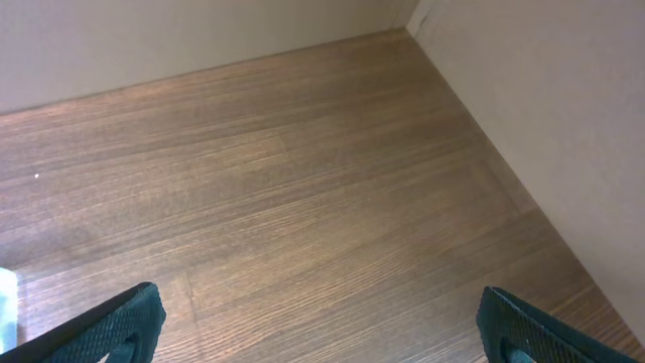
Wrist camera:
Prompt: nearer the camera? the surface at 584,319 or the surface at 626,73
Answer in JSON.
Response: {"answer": "surface at 626,73"}

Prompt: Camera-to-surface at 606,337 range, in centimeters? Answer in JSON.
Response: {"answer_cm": 41.0}

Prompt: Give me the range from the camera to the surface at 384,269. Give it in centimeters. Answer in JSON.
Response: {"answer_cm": 40.5}

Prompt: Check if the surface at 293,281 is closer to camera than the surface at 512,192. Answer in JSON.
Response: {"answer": true}

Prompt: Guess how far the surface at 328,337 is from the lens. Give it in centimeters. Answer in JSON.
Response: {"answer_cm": 36.1}

